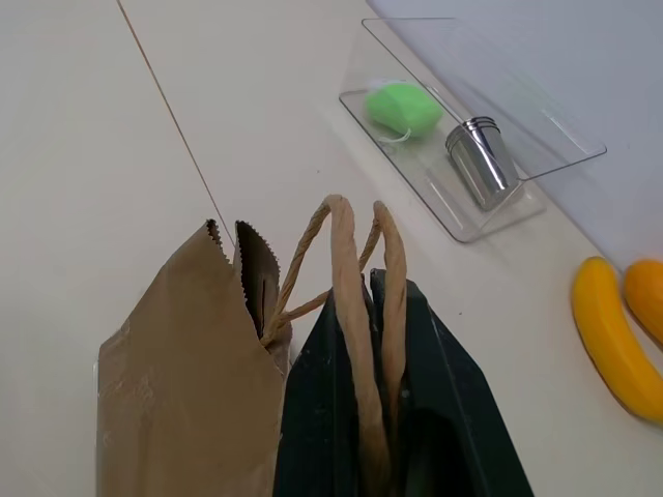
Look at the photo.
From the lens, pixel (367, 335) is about 2.7 inches away.
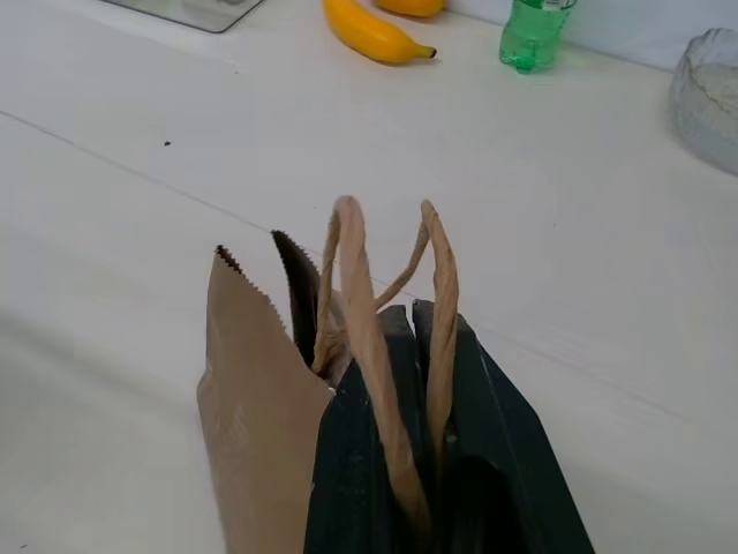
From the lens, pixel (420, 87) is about 19.0 inches away.
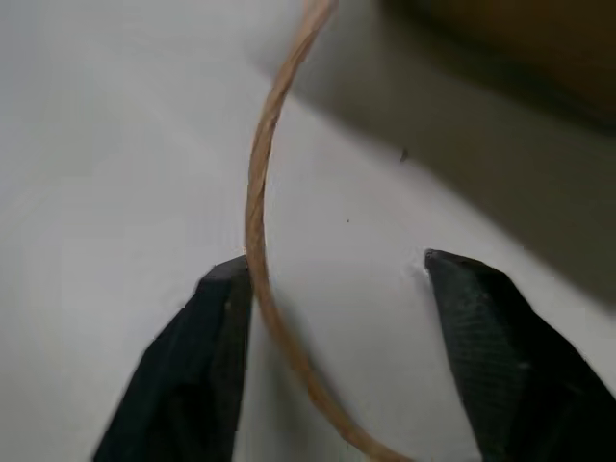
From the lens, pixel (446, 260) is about 3.6 inches away.
